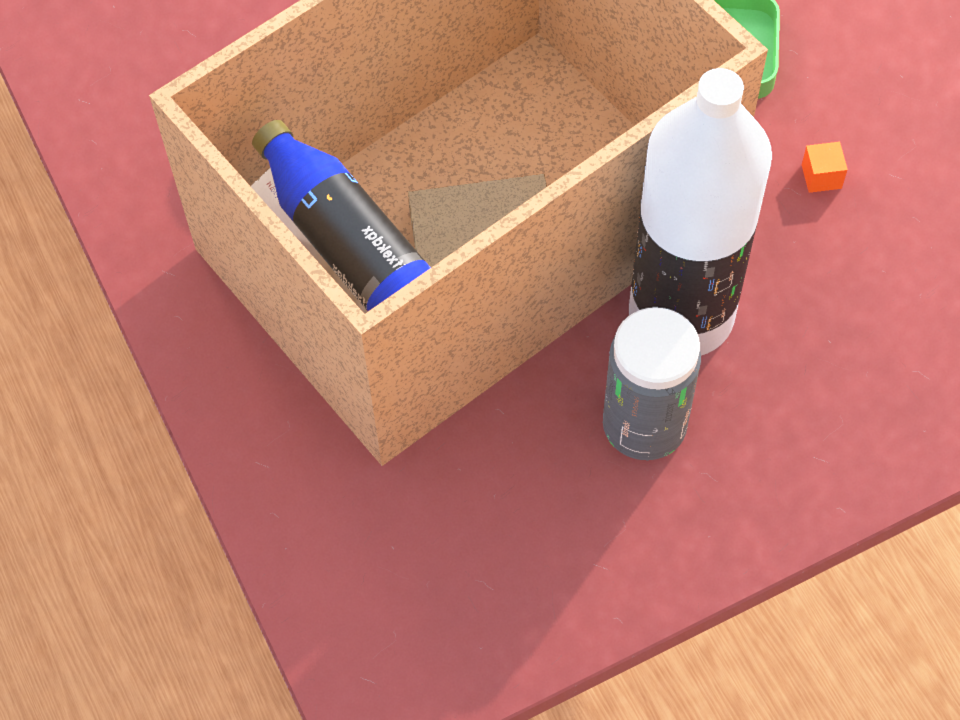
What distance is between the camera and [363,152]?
155.4 cm

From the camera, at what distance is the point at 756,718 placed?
2210 mm

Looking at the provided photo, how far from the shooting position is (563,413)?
4.716 ft

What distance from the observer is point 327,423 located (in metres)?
1.436

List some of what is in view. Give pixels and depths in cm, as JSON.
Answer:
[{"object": "cube", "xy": [824, 167], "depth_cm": 150.8}, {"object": "jar", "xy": [651, 383], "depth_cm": 129.8}]

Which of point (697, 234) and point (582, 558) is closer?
point (697, 234)

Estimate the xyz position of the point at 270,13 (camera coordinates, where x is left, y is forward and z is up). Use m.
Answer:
(0.191, 1.629, 0.316)

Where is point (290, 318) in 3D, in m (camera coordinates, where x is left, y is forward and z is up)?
(0.146, 1.374, 0.032)

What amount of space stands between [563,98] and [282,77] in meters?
0.292

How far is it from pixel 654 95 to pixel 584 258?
19.3cm

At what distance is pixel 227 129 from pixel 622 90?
1.165ft

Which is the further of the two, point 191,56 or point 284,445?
point 191,56

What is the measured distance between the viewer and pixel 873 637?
2256mm

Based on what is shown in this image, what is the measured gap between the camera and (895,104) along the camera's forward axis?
157.2cm

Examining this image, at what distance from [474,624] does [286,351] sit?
27.8cm

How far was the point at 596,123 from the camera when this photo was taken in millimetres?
1564

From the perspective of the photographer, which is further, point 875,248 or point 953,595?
point 953,595

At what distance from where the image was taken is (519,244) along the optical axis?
1.288 metres
